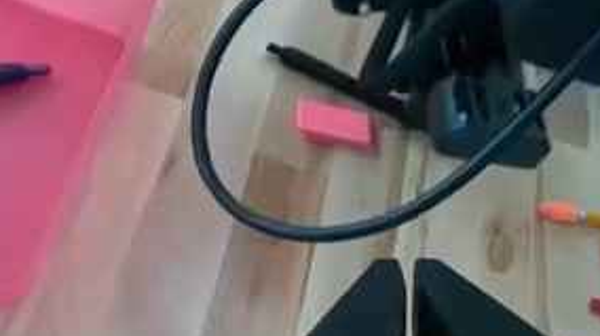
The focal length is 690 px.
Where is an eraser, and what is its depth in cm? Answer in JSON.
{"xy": [334, 123], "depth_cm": 40.5}
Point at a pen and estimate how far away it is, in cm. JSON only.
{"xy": [307, 64], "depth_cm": 41.9}
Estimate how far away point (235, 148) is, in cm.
37.7
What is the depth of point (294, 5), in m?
0.45
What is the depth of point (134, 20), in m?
0.37
